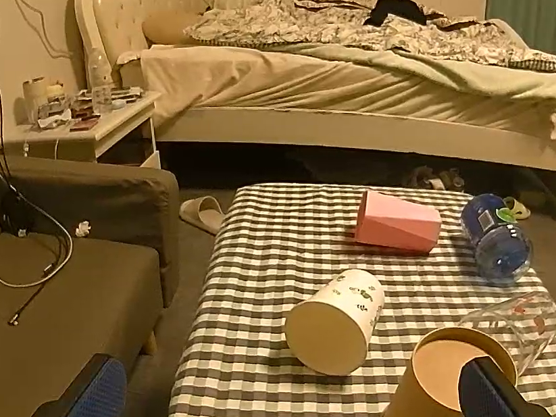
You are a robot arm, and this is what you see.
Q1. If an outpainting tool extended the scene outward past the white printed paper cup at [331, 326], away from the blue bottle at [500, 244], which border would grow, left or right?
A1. left

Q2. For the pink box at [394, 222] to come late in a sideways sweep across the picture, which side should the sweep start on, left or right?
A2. left

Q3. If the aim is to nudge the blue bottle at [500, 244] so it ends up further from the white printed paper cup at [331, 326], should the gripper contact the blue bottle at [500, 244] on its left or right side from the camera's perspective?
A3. left

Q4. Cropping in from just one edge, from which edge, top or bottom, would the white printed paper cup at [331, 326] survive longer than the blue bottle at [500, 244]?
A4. top

